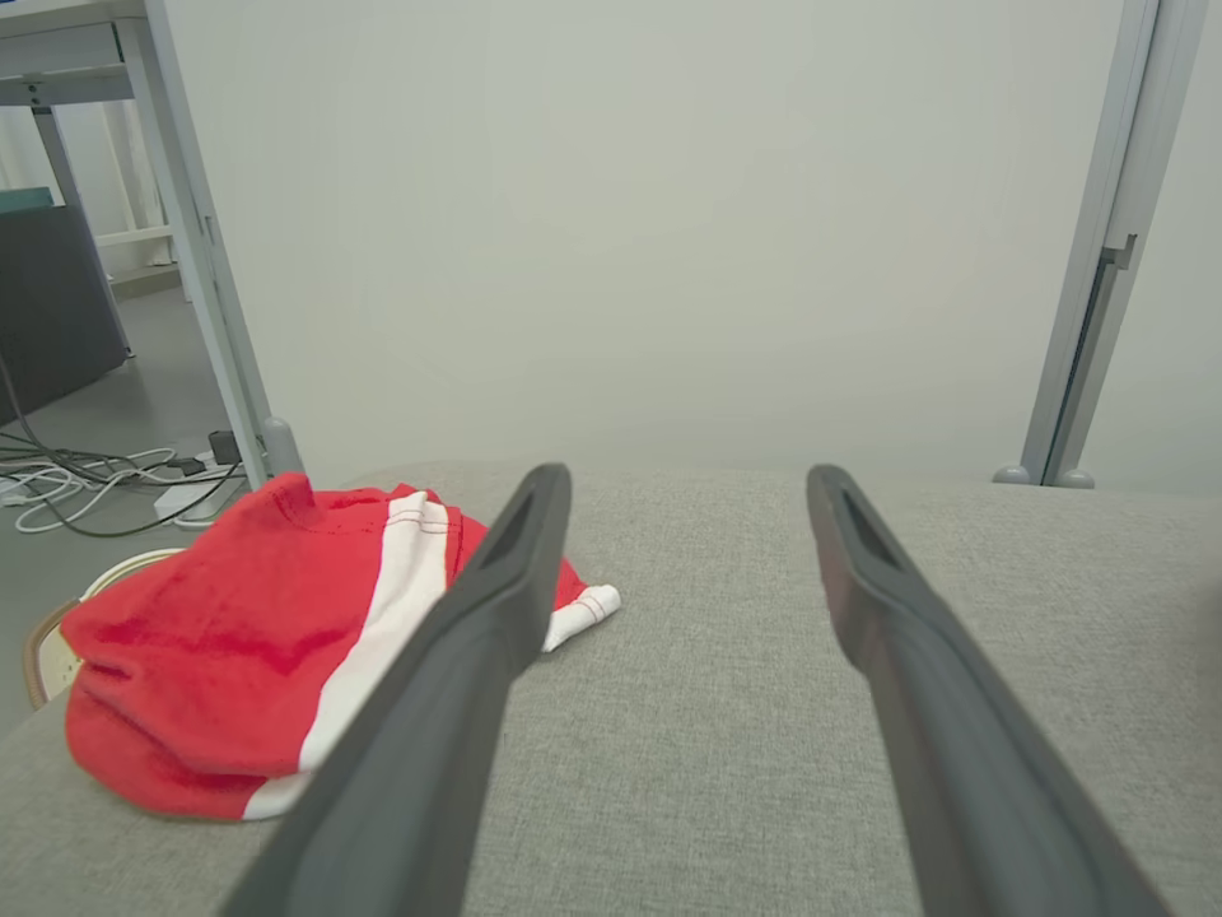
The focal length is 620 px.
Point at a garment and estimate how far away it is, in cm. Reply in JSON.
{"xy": [241, 645], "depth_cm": 24.9}
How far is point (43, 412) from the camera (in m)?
1.459
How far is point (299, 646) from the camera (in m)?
0.256
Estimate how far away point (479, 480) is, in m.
0.458
